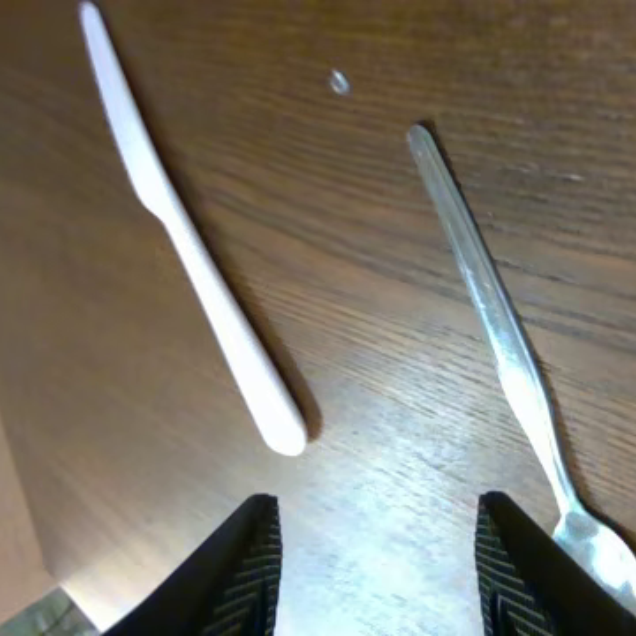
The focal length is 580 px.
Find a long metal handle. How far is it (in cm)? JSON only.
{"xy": [516, 368], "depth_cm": 13.5}
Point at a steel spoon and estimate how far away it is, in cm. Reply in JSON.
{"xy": [587, 539], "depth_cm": 13.8}
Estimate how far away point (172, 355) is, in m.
0.24
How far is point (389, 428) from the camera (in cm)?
17.2
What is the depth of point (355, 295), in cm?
16.3
